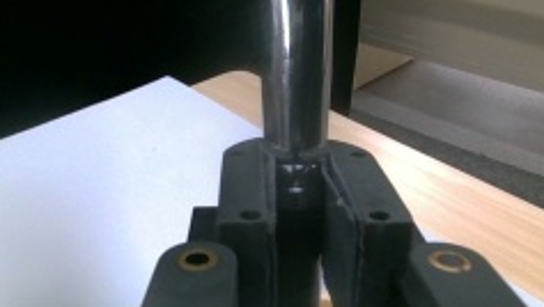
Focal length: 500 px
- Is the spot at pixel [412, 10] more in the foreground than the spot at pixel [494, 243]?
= no
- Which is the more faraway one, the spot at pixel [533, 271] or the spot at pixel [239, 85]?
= spot at pixel [239, 85]
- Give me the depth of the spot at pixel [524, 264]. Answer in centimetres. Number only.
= 33.9
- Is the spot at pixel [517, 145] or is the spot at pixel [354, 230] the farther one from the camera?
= spot at pixel [517, 145]
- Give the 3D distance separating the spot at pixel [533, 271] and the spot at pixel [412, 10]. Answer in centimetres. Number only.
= 132.8
